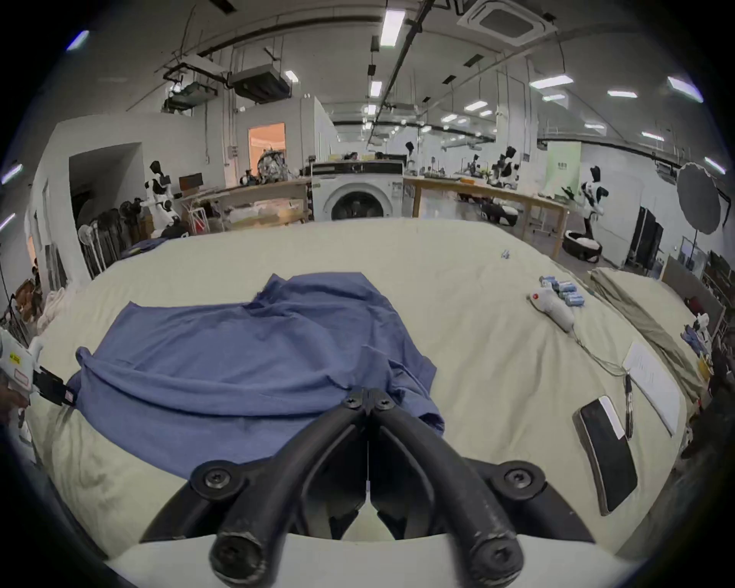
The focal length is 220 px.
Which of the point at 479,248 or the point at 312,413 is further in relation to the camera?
the point at 479,248

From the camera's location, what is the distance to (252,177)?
295.5 centimetres

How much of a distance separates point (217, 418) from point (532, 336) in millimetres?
475

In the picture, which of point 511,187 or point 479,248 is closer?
point 479,248

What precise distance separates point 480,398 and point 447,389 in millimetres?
43

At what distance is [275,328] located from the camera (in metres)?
0.31

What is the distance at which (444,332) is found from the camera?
31.7 cm

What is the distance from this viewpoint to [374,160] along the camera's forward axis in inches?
48.25

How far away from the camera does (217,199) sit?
4.344ft

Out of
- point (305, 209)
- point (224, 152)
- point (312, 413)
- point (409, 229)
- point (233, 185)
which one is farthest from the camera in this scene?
point (233, 185)

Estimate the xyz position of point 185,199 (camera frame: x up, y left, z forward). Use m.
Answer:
(1.898, 3.663, 3.084)

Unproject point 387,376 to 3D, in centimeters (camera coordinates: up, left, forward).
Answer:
(-7.8, -2.0, 19.6)

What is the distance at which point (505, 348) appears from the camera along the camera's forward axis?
0.28m

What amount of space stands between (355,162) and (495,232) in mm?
923

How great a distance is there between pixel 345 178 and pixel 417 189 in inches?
19.57

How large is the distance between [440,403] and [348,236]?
0.60m

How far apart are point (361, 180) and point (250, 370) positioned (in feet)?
4.27

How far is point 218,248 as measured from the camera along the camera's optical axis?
2.197 ft

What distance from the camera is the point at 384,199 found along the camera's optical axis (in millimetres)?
1344

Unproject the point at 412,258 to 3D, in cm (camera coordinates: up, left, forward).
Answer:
(9.0, -11.5, 54.5)

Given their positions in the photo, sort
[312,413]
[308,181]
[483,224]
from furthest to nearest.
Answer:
[308,181] → [483,224] → [312,413]

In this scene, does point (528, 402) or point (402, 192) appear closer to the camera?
point (528, 402)

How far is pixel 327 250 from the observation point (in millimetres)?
602
